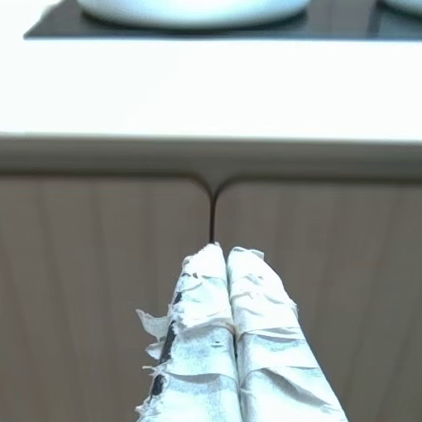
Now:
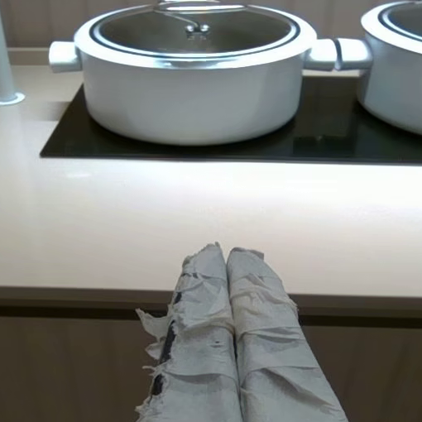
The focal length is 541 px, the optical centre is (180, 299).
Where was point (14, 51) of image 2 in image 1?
out of view
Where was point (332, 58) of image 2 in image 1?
out of view
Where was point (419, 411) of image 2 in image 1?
out of view
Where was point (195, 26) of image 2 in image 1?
out of view
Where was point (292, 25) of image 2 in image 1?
out of view
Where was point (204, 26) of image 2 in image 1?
out of view
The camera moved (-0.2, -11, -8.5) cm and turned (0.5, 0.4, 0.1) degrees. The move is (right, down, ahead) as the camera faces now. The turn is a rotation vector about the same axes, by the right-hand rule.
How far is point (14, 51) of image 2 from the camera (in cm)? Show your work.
Same point in image 1: out of view, so can't triangulate
Depth by eye ≈ 102.0 cm
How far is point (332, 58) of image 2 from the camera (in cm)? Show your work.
Same point in image 1: out of view, so can't triangulate
Depth by eye ≈ 77.8 cm
